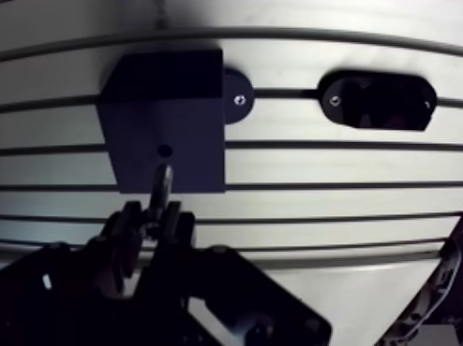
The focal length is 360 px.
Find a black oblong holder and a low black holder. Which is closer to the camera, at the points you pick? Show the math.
Black oblong holder: pixel (371, 99), depth ≈ 24.1 cm
Low black holder: pixel (172, 96), depth ≈ 20.0 cm
Depths: 20.0 < 24.1
Answer: low black holder
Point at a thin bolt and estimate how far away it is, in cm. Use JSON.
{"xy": [240, 98], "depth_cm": 26.3}
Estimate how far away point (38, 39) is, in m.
0.235
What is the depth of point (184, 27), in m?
0.241
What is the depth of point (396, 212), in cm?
36.0
